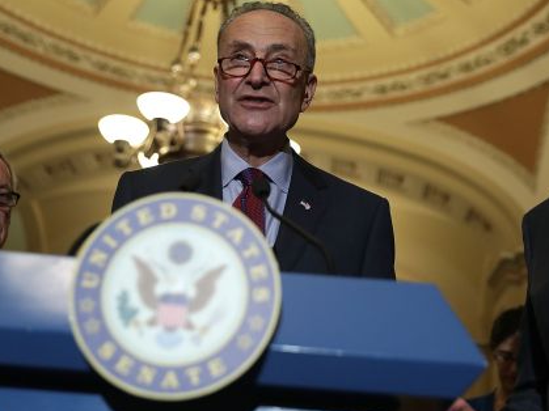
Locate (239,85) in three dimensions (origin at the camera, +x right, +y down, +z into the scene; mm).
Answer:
(-64, -219, 1956)

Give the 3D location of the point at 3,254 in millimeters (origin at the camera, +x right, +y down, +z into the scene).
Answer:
(-296, 54, 1175)

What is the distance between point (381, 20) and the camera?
8.57 m

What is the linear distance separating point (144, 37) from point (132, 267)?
8152 mm

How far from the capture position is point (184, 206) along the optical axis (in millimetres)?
1119

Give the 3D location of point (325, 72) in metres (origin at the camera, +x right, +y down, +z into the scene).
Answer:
(0.44, -1.14, 9.16)

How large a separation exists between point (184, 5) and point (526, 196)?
324 centimetres

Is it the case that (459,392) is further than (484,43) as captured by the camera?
No

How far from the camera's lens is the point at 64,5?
8.73m

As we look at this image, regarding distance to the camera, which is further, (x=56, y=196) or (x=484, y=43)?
(x=56, y=196)

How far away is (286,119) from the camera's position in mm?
1964

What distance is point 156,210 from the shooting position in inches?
44.2

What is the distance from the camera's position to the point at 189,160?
2.03 metres

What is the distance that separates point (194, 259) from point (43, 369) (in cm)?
21

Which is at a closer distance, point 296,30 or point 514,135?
point 296,30

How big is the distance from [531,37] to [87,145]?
413 centimetres

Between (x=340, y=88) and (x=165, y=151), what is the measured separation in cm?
327

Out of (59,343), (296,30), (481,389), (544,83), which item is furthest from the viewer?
(481,389)

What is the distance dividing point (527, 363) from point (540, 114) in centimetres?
673

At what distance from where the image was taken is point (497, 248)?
32.9ft

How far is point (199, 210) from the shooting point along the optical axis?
112 cm

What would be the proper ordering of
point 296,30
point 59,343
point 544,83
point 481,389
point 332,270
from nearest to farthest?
point 59,343
point 332,270
point 296,30
point 544,83
point 481,389

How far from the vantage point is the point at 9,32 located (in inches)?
346
